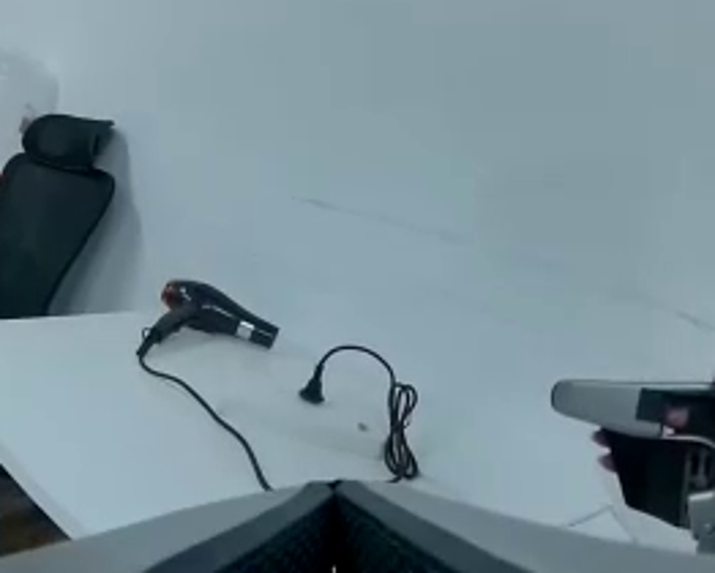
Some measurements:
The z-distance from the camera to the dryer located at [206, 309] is thirty inches.
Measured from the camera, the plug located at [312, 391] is twenty-two inches away.
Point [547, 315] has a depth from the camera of twenty-eight inches.
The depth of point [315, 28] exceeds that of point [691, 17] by ten inches.
